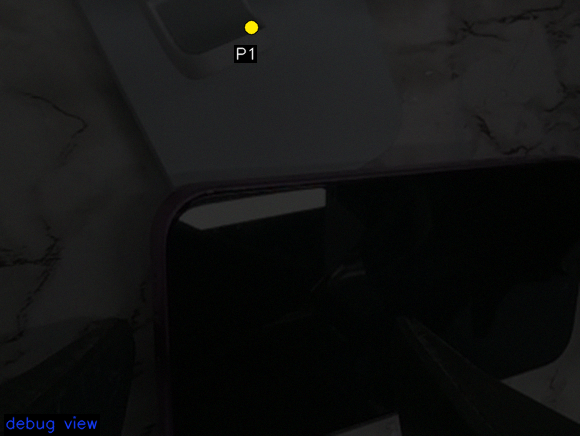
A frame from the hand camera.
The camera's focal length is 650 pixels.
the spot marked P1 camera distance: 11cm
